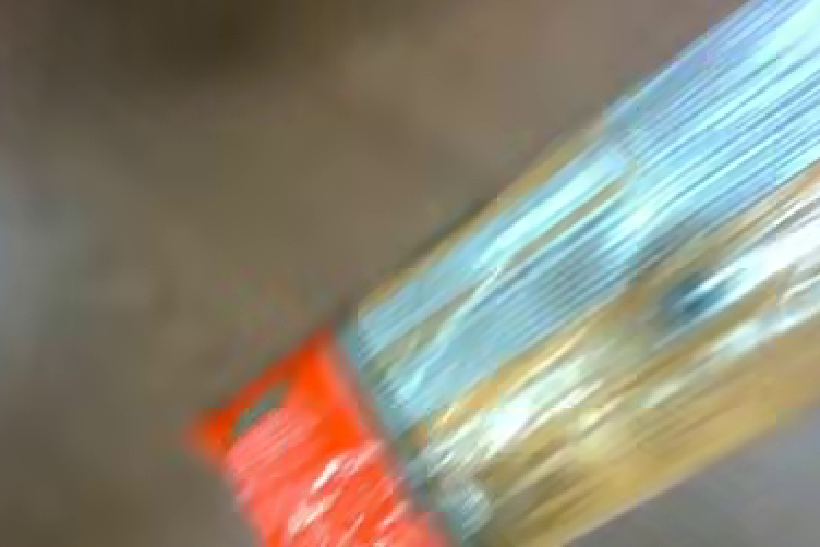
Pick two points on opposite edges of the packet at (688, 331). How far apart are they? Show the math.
True size ≈ 9.0 cm
Edges: (580, 138), (749, 438)
Size in the image = √((749 − 580)² + (438 − 138)²) = 344 px
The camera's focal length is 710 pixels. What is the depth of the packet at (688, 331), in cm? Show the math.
Depth = focal length × true size / size in the image = 710 × 9.0 / 344 = 18.6 cm
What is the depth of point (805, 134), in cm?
16.9
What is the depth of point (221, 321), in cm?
23.7
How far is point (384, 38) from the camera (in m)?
0.211
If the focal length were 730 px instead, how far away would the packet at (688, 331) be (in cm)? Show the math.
Depth = focal length × true size / size in the image = 730 × 9.0 / 344 = 19.1 cm
